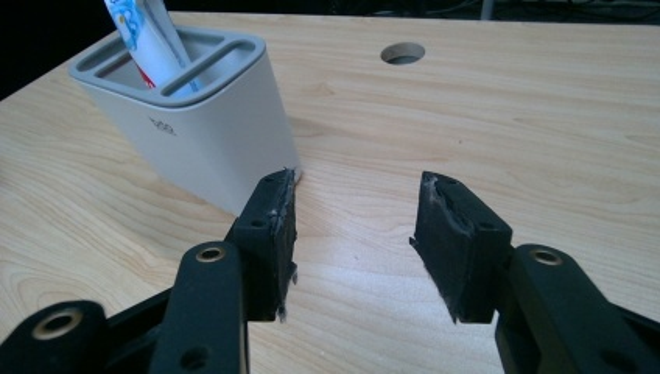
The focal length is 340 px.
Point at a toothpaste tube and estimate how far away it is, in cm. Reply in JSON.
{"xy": [140, 16], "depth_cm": 20.9}
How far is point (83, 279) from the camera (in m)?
0.256
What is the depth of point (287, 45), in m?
0.447
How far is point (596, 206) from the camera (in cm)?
21.8
